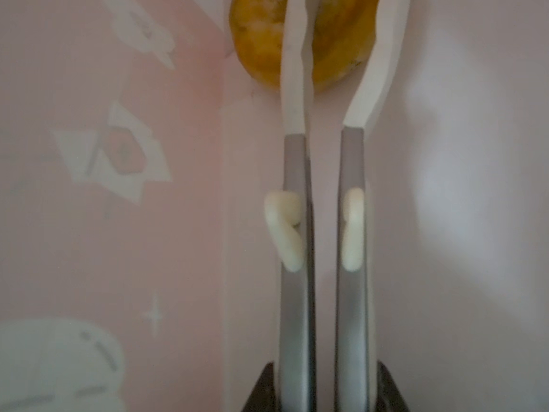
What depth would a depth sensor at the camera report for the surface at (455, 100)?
The camera is separated from the surface at (455, 100) by 11.8 cm.

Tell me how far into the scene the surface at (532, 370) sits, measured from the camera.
The range from the camera to the surface at (532, 370) is 8.5 cm.

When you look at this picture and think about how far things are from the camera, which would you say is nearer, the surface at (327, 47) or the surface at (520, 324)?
When the surface at (327, 47) and the surface at (520, 324) are compared by distance to the camera, the closer is the surface at (520, 324).

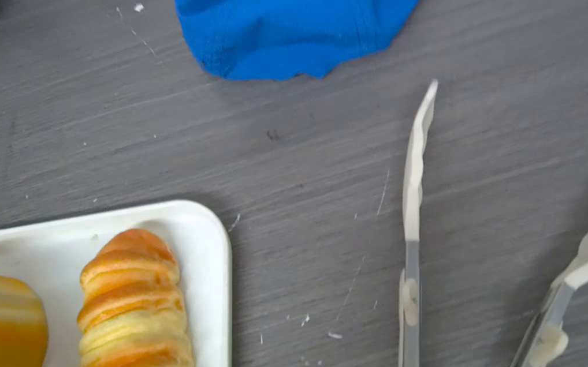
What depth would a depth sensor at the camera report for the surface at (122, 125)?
The camera is separated from the surface at (122, 125) by 30.2 cm.

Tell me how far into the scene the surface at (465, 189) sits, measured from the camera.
The range from the camera to the surface at (465, 189) is 21.4 cm.

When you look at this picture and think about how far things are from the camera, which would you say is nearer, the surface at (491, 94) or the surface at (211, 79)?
When the surface at (491, 94) and the surface at (211, 79) are compared by distance to the camera, the closer is the surface at (491, 94).

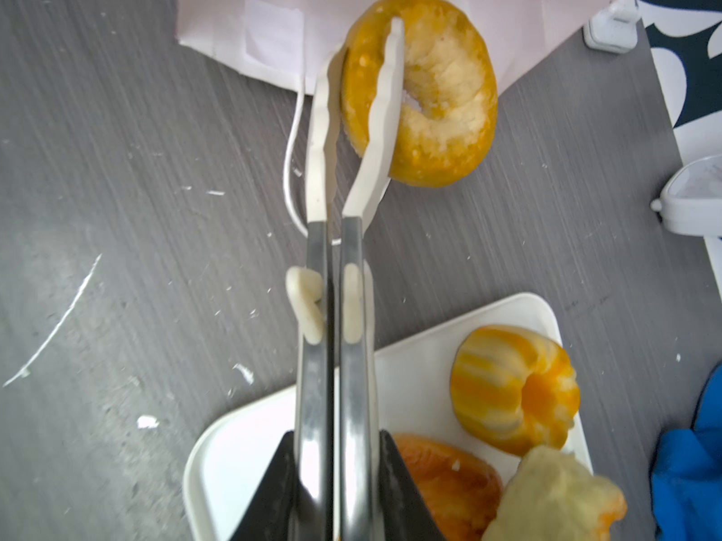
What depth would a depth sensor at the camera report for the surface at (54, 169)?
The camera is separated from the surface at (54, 169) by 16.2 cm.

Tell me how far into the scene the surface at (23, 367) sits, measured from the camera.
The range from the camera to the surface at (23, 367) is 15.1 cm.

